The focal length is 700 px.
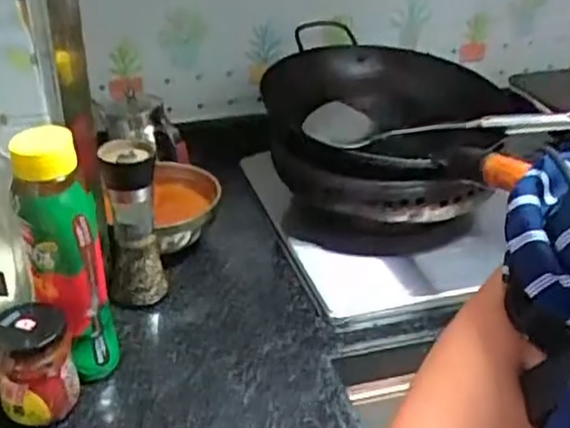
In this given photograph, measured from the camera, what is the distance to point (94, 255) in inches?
24.61

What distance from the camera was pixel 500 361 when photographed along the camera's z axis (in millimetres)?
384

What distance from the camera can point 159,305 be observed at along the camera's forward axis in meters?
0.805

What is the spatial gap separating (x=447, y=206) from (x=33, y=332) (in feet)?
1.560

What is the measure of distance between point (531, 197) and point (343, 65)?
69.5 cm

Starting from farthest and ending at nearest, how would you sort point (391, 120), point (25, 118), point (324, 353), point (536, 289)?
point (391, 120), point (25, 118), point (324, 353), point (536, 289)

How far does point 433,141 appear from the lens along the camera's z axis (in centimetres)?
90.6

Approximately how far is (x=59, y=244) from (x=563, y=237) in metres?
0.421

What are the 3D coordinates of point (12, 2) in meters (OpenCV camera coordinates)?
(-0.287, -0.223, 0.728)

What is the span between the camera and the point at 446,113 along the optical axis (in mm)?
1133

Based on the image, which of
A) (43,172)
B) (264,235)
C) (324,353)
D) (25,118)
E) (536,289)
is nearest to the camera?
(536,289)

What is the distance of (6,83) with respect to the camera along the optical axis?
782mm

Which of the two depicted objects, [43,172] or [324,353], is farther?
[324,353]

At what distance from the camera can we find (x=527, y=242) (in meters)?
0.356

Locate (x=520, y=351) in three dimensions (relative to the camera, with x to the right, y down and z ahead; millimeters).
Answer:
(129, 75, 388)

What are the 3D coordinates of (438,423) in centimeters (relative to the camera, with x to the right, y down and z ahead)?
(8.1, 11.0, 37.1)

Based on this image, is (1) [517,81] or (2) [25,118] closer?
(2) [25,118]

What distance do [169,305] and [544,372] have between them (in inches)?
20.19

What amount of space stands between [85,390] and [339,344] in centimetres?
26.3

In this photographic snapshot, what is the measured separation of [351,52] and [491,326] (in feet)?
2.331

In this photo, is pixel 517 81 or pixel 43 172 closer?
pixel 43 172

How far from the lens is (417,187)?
0.795 meters

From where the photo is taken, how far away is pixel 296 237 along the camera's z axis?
0.895 m
